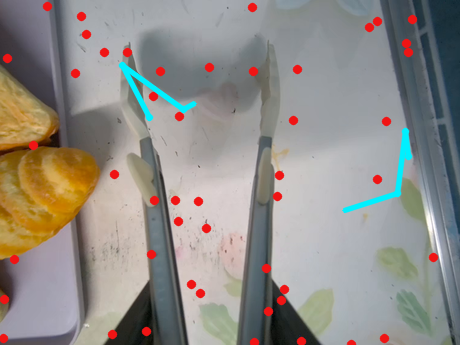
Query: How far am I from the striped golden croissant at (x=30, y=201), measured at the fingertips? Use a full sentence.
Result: The distance separating the striped golden croissant at (x=30, y=201) from the fingertips is 124 mm.
